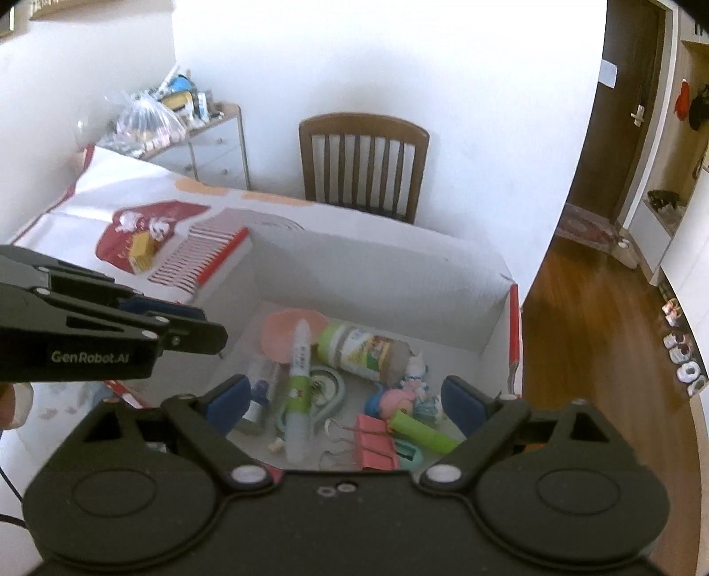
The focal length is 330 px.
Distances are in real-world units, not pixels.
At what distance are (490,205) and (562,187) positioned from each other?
0.285 metres

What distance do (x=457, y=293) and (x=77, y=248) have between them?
69.1 centimetres

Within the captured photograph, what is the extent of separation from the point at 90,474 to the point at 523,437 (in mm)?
107

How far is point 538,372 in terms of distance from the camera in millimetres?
1211

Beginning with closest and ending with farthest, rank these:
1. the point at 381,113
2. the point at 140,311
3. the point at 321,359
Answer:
the point at 140,311, the point at 321,359, the point at 381,113

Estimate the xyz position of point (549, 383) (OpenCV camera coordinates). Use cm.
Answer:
(84.6, 33.8, 116.7)

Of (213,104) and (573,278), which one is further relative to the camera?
(573,278)

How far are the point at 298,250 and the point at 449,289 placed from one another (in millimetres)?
155

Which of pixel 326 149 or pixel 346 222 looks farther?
pixel 326 149

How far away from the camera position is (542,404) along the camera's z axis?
3.617 feet

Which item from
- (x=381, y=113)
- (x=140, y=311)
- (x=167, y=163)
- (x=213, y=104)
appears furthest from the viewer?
(x=213, y=104)

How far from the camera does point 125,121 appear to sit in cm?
76.2

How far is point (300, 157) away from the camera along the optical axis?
3.944ft

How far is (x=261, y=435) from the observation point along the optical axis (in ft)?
0.892

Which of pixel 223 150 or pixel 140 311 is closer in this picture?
pixel 140 311

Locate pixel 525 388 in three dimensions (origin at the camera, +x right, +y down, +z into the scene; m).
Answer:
(0.715, 0.342, 1.160)

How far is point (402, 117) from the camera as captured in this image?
3.186ft

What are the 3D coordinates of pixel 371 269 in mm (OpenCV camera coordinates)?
(23, -33, 320)

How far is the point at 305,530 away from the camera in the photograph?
0.043m

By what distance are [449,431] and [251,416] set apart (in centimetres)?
18.0

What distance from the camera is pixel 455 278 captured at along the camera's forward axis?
0.294 meters

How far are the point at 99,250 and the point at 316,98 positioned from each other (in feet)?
2.941

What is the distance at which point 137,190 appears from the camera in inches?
25.98
